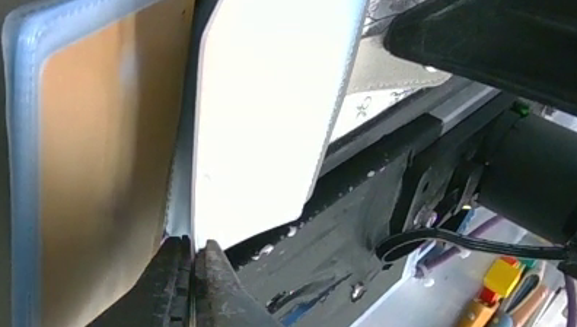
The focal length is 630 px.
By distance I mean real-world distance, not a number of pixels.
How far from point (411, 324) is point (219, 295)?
0.443m

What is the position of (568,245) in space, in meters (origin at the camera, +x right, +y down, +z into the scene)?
(0.145, 0.043, 0.351)

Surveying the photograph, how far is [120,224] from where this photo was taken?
15.0 cm

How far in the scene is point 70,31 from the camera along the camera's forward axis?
4.04 inches

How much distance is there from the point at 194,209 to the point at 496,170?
24.3 cm

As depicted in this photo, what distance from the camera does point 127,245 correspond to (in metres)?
0.159

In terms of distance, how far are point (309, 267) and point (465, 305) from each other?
0.431m

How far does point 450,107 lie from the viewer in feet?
1.097

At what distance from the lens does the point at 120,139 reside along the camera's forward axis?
0.442ft

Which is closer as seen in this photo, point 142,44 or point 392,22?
point 142,44

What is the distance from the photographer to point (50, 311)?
0.133 m

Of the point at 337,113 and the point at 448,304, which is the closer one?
the point at 337,113

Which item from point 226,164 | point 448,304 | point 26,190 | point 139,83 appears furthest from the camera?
point 448,304

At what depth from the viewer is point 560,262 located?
1.223 ft

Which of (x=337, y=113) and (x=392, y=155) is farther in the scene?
(x=392, y=155)

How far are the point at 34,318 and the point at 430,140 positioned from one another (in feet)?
0.769

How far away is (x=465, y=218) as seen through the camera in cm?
43.8

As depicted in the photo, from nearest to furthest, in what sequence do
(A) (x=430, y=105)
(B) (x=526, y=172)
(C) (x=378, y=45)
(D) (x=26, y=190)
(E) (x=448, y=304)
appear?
(D) (x=26, y=190) → (C) (x=378, y=45) → (A) (x=430, y=105) → (B) (x=526, y=172) → (E) (x=448, y=304)

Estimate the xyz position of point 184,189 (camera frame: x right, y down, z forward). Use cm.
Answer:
(-3.0, 0.7, 17.5)

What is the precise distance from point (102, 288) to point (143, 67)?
0.194ft

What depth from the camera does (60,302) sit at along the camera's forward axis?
0.446 feet

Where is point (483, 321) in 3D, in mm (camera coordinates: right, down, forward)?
(201, 167, 693)

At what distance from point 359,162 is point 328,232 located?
34 mm
